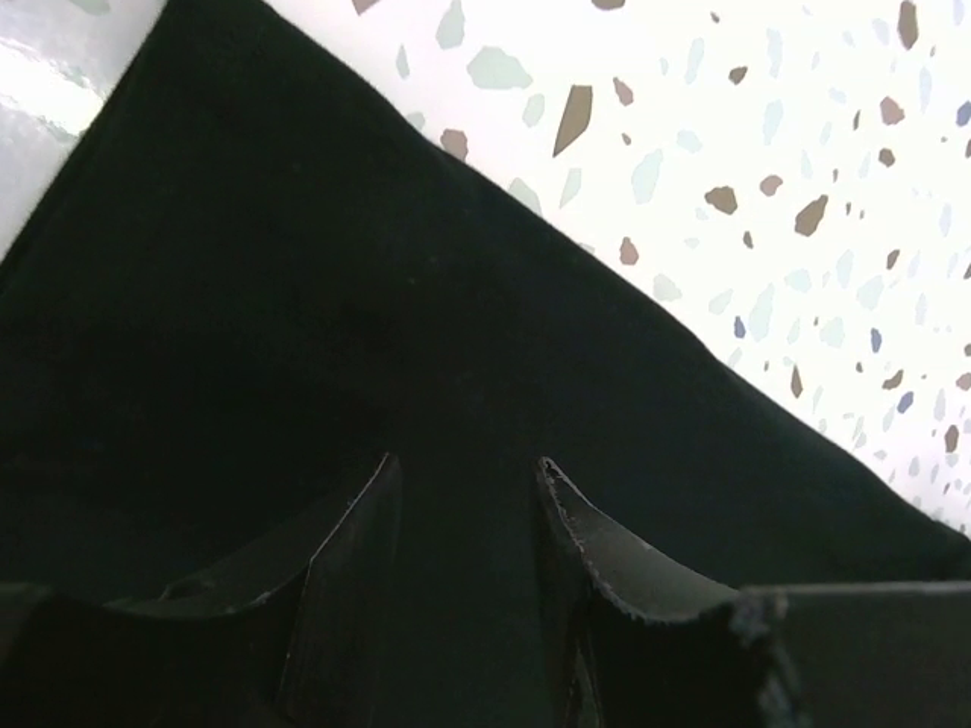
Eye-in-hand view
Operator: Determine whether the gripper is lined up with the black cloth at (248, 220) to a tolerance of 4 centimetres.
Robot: Nope
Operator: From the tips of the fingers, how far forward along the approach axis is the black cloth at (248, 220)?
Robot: 5.3 centimetres
